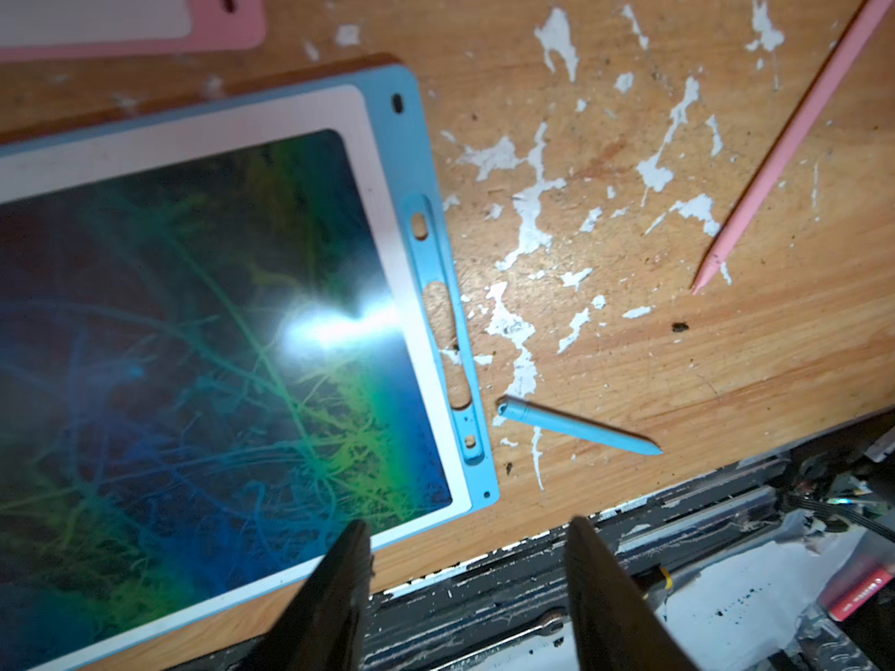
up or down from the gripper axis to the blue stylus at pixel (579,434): Down
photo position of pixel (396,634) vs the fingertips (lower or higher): Lower
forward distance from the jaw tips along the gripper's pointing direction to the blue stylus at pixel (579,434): 9 cm
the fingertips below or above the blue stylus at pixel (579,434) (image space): Below
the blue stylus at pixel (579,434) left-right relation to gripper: Right
